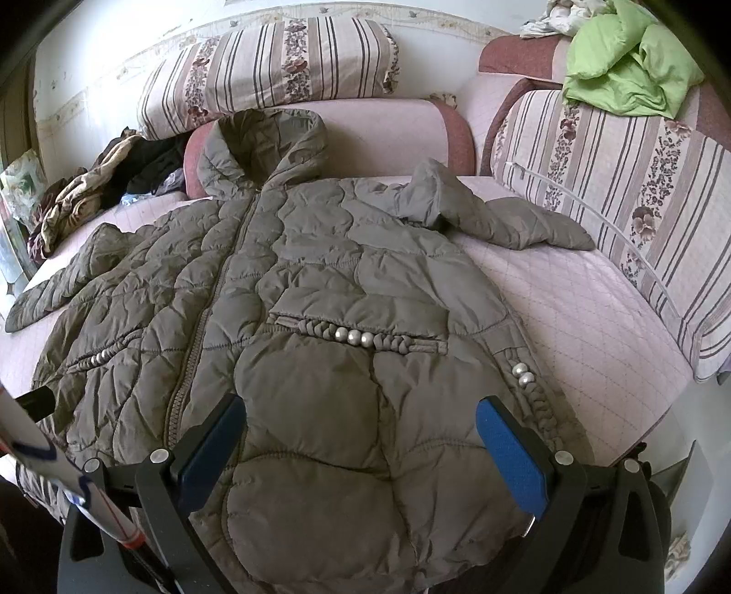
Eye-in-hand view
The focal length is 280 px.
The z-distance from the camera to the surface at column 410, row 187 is 37.8 cm.
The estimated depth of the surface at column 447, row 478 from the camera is 13.3 cm.
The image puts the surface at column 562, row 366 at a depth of 22.1 cm.
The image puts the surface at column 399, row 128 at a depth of 61.9 cm.
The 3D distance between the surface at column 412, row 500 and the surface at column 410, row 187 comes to 38.2 cm.
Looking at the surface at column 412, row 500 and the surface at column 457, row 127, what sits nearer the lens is the surface at column 412, row 500.
